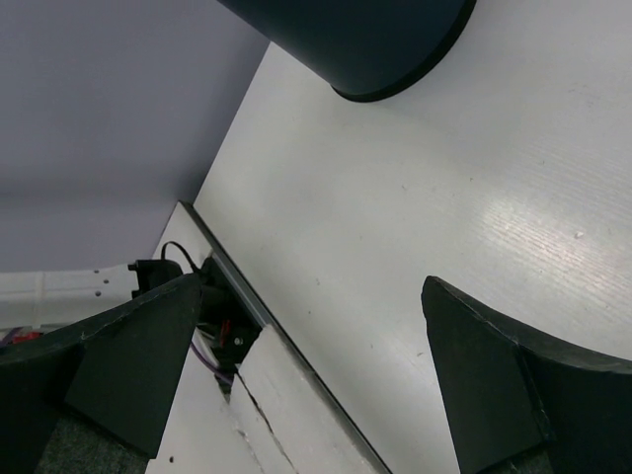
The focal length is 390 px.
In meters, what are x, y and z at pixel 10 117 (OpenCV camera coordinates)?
(-0.481, -0.179, 0.586)

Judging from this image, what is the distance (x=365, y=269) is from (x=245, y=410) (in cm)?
27.7

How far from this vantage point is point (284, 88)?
0.64 meters

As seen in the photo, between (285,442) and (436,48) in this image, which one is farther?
(285,442)

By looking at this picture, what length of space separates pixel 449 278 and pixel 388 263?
7.4cm

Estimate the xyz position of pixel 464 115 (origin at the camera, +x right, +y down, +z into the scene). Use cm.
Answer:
(14.4, -12.2, 39.6)

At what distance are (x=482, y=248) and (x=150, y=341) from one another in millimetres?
314

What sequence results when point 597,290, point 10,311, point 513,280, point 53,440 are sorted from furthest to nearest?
point 10,311, point 513,280, point 597,290, point 53,440

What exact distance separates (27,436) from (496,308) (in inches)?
13.29

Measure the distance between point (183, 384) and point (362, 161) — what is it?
0.50 metres

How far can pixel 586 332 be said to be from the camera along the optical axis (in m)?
0.29

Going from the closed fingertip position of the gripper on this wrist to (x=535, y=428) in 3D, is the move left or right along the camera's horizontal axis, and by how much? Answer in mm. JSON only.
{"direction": "right", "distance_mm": 43}

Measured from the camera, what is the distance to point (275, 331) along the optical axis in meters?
0.53

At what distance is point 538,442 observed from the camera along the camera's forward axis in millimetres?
67

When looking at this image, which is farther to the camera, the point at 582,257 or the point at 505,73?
the point at 505,73

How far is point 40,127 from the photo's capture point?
24.16 inches

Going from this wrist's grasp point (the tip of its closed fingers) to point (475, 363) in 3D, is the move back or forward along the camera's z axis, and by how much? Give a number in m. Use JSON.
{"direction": "back", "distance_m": 0.054}

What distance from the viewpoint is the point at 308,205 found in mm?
536

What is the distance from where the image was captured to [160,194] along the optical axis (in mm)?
777

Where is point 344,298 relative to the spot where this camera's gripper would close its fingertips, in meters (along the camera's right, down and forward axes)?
(0.029, 0.057, 0.309)

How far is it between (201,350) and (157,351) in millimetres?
580

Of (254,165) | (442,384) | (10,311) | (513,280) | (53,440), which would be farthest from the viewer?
(254,165)

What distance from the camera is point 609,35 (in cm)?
31.7

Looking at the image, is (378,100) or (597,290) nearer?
(597,290)

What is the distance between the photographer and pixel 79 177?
0.68 meters

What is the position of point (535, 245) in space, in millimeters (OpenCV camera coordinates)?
(177, 9, 324)

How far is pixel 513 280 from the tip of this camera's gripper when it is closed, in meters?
0.25
